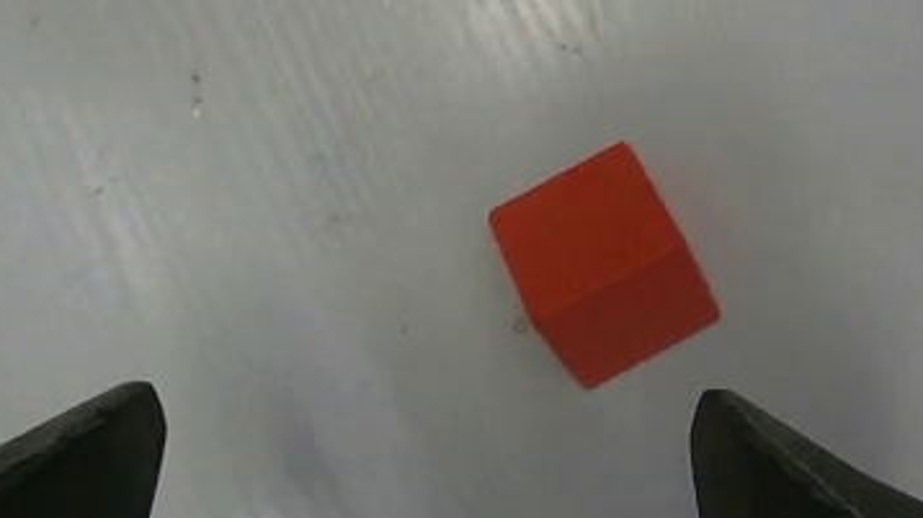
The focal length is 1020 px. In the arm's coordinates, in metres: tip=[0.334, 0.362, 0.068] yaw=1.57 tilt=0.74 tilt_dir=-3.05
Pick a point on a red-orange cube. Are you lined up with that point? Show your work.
Red-orange cube: at (612, 287)
Going straight down, the gripper lands at: (454, 348)
Error right in the image: about 0.029 m
Error up in the image: about 0.015 m
Image right, in the arm's axes = (cos(yaw), sin(yaw)) = (cos(1.57), sin(1.57)) = (0.001, 1.000)
Image up, in the arm's axes = (-sin(yaw), cos(yaw)) = (-1.000, 0.001)
Move = error right * image right + error up * image up = 0.029 * (0.001, 1.000) + 0.015 * (-1.000, 0.001) = (-0.015, 0.029) m
Goal = tip + move = (0.334, 0.362) + (-0.015, 0.029) = (0.319, 0.391) m
Length of the move = sqrt((-0.015)^2 + 0.029^2) = 0.033 m
Lined up (within 0.02 m)? 0.033 >= 0.02, so no
